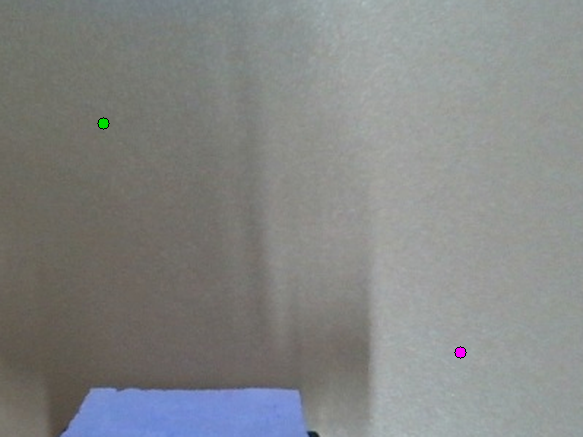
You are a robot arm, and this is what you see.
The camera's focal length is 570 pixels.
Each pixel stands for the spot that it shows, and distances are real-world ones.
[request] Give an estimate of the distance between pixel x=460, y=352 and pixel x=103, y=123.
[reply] around 12.2 cm
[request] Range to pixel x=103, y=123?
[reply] around 15.9 cm
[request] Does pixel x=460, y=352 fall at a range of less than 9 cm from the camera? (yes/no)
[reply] no
